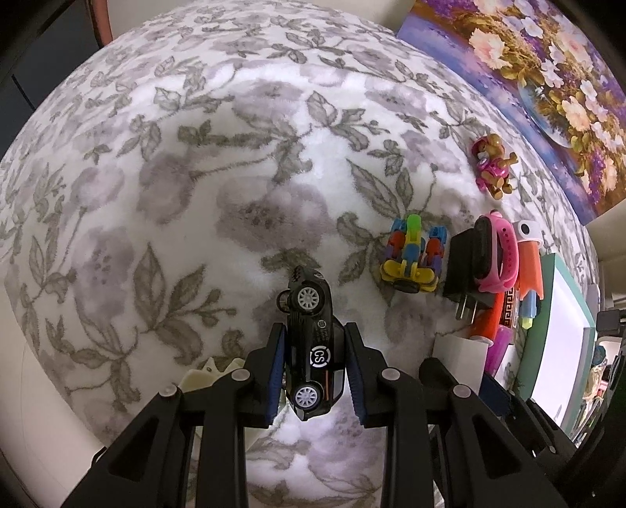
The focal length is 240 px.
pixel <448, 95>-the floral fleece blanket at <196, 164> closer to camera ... The floral fleece blanket at <196, 164>.
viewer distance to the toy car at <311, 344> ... 10 centimeters.
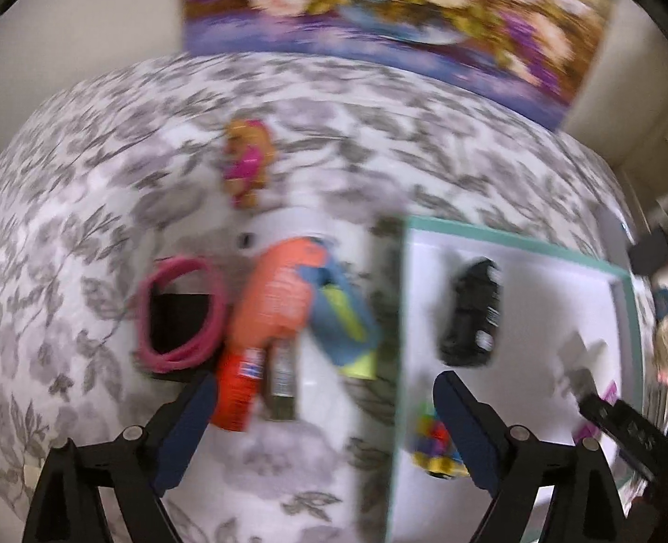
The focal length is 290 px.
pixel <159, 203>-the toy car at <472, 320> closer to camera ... The toy car at <472, 320>.
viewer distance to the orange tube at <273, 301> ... 13 centimeters.
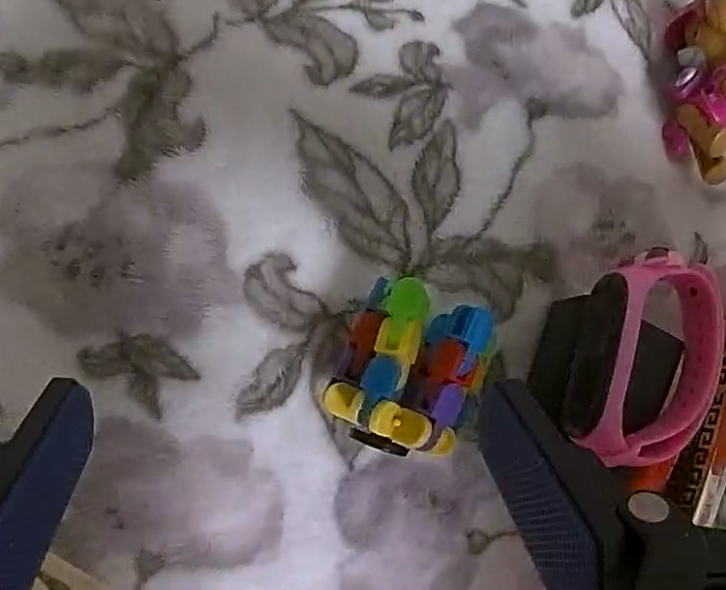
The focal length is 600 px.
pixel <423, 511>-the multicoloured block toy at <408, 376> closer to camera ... The multicoloured block toy at <408, 376>.
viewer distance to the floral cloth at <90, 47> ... 17 centimeters.
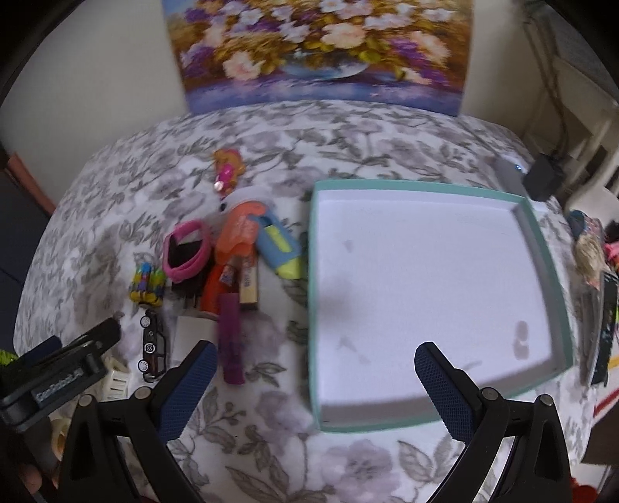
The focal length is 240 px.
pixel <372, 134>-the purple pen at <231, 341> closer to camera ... The purple pen at <231, 341>.
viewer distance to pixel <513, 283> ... 20 centimeters.
